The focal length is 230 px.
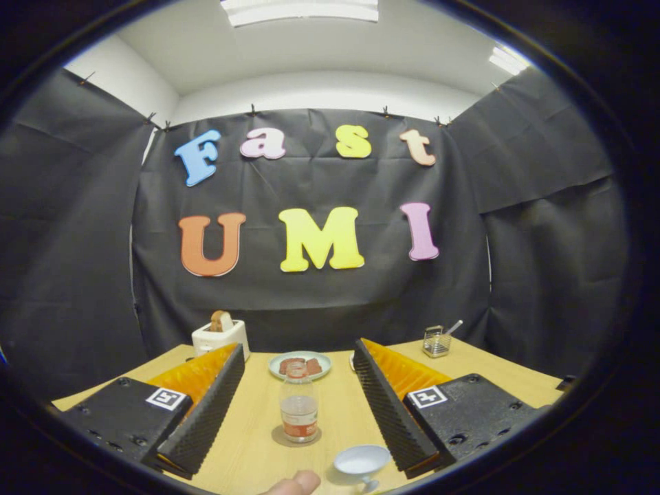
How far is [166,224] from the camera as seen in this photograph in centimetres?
84.2

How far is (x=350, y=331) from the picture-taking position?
0.853 metres

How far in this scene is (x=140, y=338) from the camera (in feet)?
2.251

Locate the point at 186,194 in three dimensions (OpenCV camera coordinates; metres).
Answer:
(-0.673, -0.305, 0.894)

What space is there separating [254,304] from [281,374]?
378 mm

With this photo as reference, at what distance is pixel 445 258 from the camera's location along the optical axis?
0.983 metres

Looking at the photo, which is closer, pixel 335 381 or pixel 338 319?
pixel 335 381

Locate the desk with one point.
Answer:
(254, 447)

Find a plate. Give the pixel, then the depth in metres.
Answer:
[275, 368], 0.560 metres

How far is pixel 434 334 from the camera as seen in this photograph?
64.4cm

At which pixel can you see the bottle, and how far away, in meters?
(298, 407), 0.237 meters

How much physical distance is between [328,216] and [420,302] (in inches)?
23.19

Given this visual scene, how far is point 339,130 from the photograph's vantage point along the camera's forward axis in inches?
41.93

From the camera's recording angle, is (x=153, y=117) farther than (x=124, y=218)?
Yes

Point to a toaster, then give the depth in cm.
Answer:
[220,335], 52.6 cm

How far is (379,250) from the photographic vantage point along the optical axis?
0.941 meters

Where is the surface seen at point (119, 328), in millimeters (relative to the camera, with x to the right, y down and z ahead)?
(-894, 400, 585)

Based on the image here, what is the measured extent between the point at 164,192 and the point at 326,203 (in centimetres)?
80.6

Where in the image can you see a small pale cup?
(360, 462)

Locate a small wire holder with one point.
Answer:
[437,341]

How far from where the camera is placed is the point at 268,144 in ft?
3.272

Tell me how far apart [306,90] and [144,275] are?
1617mm

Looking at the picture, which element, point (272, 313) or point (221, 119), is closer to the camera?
point (272, 313)
